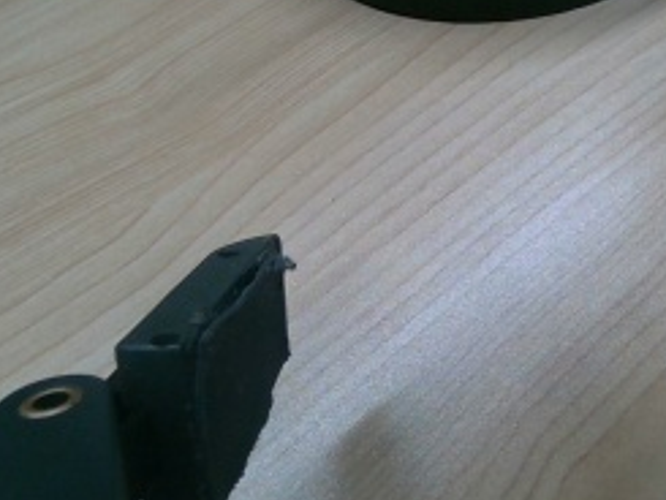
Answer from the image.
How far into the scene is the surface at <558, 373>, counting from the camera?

Along the camera's viewing axis, the surface at <558, 373> is 11.6 centimetres out.

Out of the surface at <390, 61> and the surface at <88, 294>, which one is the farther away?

Seen from the camera, of the surface at <390, 61> and the surface at <88, 294> the further one is the surface at <390, 61>.

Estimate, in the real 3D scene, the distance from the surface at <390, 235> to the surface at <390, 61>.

Straight-line distance, the surface at <390, 235> to the surface at <390, 61>: 6.4 centimetres.

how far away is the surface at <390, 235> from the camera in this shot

The range from the camera to the surface at <390, 235> is 14.4 centimetres.

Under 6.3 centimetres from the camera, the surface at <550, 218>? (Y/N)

N

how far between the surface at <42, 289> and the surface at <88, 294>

The surface at <42, 289> and the surface at <88, 294> sit about 1.3 centimetres from each other.

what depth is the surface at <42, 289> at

The surface at <42, 289> is at a depth of 15.9 centimetres.

